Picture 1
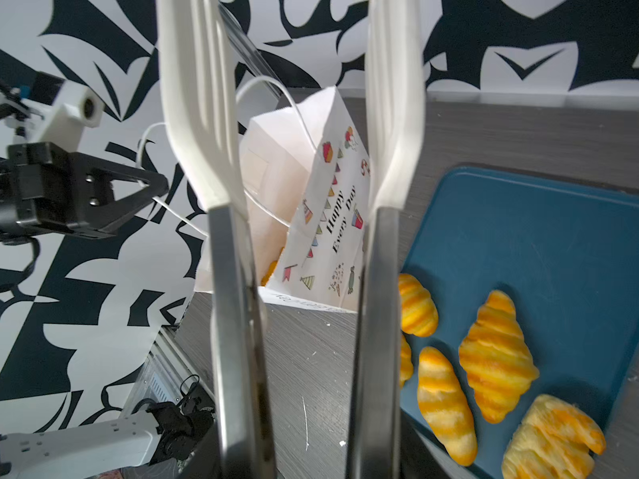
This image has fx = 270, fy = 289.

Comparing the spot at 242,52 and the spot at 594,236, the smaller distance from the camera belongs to the spot at 594,236.
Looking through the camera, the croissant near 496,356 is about 0.331 m away.
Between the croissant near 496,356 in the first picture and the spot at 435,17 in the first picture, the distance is 0.451 m.
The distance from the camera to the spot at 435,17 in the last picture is 0.406 m.
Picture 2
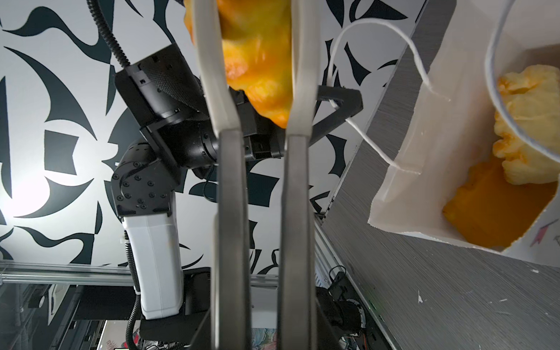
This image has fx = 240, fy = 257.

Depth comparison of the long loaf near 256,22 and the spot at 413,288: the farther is the spot at 413,288.
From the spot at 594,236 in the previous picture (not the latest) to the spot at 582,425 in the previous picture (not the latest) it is 0.212 m.
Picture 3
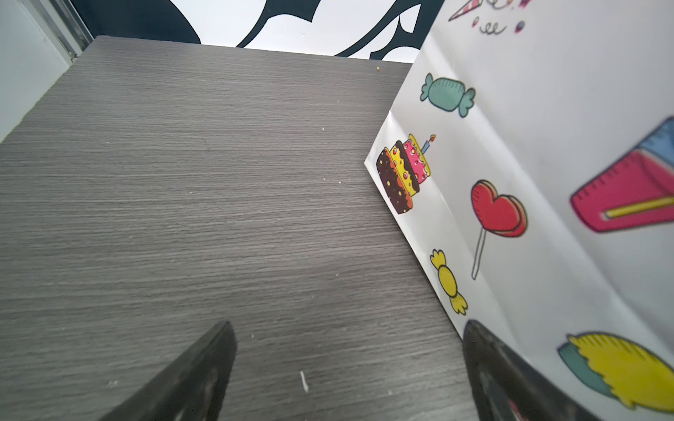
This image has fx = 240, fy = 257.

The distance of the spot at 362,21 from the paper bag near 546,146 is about 0.383 m.
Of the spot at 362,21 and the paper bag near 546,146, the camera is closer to the paper bag near 546,146.
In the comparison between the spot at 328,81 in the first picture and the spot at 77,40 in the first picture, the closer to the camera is the spot at 77,40 in the first picture.
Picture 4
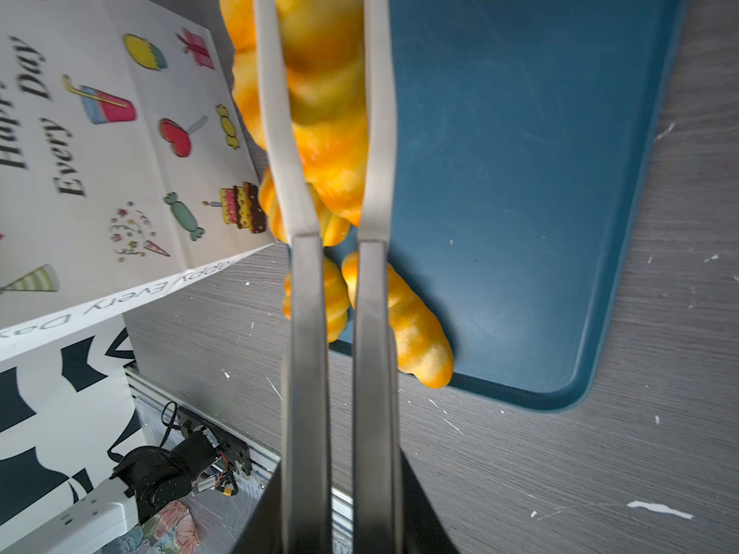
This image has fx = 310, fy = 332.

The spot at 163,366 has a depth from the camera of 0.575 m.
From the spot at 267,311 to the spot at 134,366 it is 0.540 m.
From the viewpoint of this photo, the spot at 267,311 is 0.386 m away.
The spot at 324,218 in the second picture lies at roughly 0.765 m from the camera.
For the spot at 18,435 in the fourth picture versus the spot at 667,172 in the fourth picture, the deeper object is the spot at 18,435 in the fourth picture.
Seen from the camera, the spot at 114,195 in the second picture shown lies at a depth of 0.245 m.
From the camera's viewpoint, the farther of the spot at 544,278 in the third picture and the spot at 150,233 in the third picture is the spot at 150,233 in the third picture.
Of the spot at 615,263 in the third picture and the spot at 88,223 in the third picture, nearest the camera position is the spot at 615,263 in the third picture.
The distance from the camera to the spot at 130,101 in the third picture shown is 0.253 m.
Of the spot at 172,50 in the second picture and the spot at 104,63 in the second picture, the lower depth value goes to the spot at 172,50 in the second picture.
